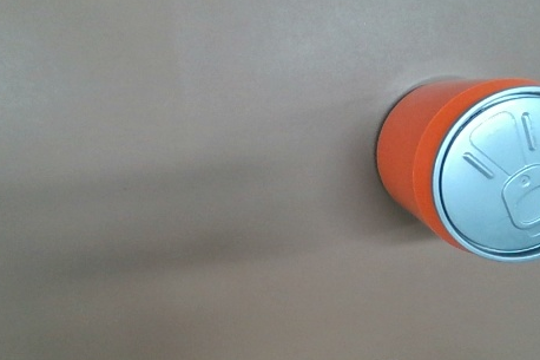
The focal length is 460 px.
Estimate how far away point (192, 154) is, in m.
0.616
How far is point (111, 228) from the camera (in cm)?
64.1
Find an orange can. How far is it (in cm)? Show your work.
Location: (499, 163)
Opposite edges: (462, 247), (523, 79)
Size in the image = sqrt((523 - 462)^2 + (247 - 79)^2) = 179 px
Actual size ≈ 16.5 cm
Distance from the camera = focal length * actual size / size in the image = 460 * 16.5 / 179 = 42.4 cm
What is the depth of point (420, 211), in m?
0.481
